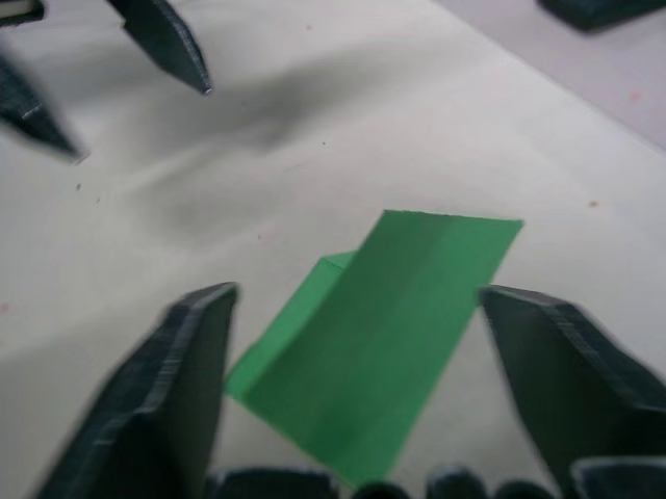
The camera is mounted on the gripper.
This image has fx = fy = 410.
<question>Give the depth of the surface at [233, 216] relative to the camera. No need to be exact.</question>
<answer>209 mm</answer>
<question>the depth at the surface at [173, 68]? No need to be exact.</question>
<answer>187 mm</answer>
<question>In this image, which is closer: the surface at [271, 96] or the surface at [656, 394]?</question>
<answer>the surface at [656, 394]</answer>
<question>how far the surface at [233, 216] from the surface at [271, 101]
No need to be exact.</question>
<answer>88 mm</answer>
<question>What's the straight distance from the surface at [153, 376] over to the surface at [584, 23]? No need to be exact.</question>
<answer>334 mm</answer>
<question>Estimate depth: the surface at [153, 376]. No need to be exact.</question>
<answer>62 mm</answer>
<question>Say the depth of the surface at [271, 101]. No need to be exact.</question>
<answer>253 mm</answer>
